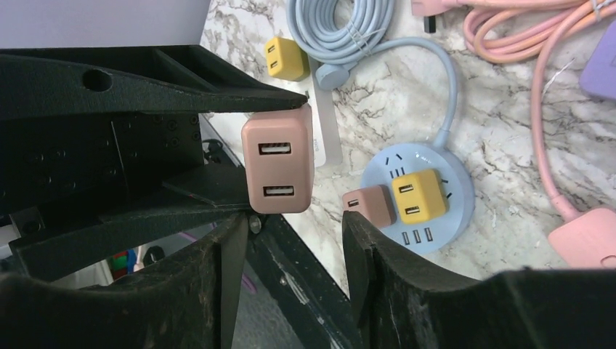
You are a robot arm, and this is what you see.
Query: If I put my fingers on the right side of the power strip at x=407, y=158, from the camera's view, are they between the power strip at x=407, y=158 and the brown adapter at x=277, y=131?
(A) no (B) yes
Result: (A) no
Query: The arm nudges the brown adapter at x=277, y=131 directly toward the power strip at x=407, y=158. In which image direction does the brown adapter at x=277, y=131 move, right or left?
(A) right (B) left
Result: (A) right
